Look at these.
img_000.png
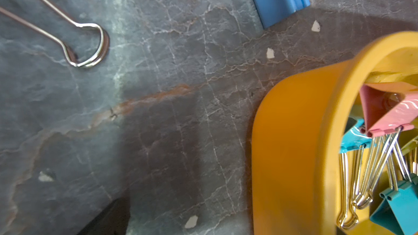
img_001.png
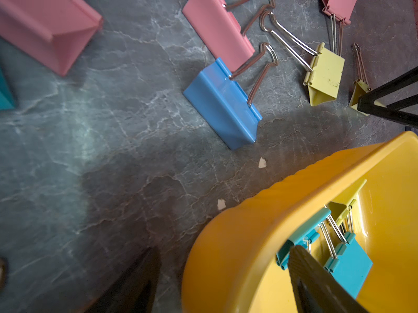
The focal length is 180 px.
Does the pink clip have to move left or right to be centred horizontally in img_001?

right

